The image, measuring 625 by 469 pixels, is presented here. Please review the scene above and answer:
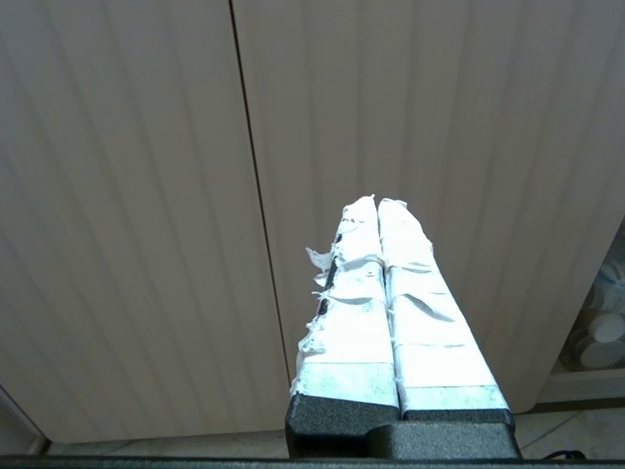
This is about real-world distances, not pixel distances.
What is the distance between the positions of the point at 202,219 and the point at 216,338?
7.77 inches

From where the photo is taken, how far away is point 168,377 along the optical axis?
2.077 feet

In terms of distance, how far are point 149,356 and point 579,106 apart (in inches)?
23.67

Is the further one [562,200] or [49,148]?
[562,200]

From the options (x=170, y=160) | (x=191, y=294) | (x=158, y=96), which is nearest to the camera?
(x=158, y=96)

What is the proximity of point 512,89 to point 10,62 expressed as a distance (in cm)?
43.0

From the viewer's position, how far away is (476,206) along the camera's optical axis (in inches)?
17.88

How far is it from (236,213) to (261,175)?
5.4cm

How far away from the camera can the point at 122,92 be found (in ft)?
1.24

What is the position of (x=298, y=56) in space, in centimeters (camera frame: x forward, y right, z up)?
(35.9, -1.1, 14.9)

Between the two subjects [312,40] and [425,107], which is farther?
[425,107]

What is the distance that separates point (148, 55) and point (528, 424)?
0.83 metres

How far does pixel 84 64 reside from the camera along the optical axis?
36.3 centimetres

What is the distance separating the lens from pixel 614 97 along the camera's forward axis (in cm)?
38.1

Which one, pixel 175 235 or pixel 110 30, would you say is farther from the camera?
pixel 175 235

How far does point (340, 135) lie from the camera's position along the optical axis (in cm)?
40.2

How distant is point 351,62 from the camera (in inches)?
14.25

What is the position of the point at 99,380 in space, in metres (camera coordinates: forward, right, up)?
(0.639, -0.312, -0.216)

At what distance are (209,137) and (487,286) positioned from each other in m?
0.38

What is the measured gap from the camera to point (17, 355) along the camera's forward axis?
0.61 meters

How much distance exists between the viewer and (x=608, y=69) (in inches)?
14.41

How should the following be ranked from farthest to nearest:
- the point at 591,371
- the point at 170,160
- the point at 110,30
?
1. the point at 591,371
2. the point at 170,160
3. the point at 110,30

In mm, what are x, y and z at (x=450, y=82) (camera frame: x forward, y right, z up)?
(373, 124, 136)
